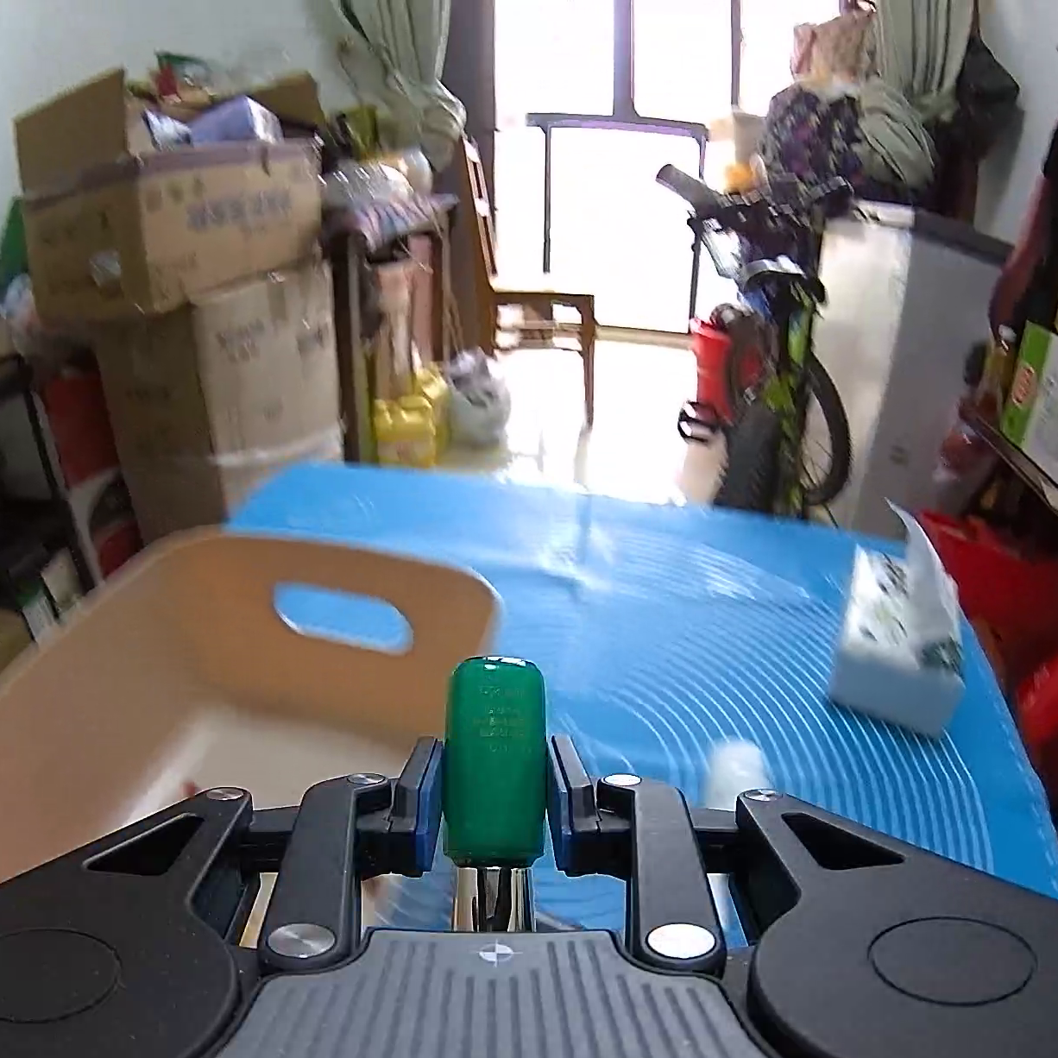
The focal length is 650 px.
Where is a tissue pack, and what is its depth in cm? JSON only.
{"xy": [898, 652], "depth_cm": 36.1}
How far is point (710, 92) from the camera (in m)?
2.194
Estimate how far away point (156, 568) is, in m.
0.326
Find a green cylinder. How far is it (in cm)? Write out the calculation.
Location: (496, 707)
Opposite edges: (444, 760), (546, 764)
Span in the image = sqrt((546 - 444)**2 + (764 - 760)**2) = 102 px
Real span ~ 2.0 cm
Distance = focal length * real span / span in the image = 650 * 2.0 / 102 = 12.7 cm
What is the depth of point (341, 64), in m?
1.411
